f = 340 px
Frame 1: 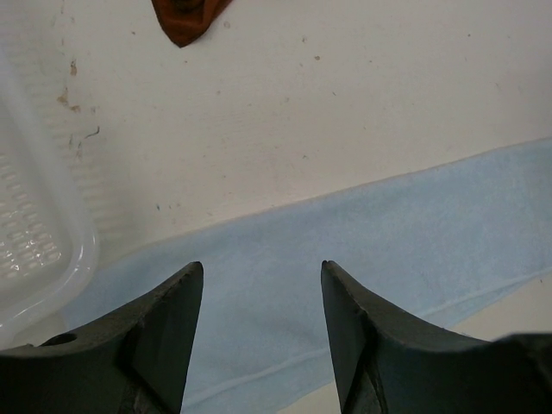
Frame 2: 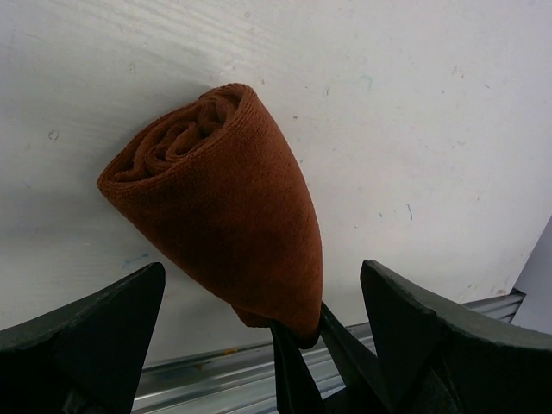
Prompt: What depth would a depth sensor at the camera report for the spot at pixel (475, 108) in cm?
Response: 33.2

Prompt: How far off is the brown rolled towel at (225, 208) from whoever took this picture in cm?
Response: 13.8

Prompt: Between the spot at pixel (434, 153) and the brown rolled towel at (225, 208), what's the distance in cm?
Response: 25.6

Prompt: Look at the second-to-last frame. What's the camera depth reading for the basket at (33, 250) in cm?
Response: 27.5

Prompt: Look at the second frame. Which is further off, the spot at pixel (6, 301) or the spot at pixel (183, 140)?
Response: spot at pixel (6, 301)

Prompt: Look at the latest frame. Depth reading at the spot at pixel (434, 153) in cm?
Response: 32.2

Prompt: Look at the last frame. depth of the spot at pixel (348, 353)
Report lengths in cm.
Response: 18.9

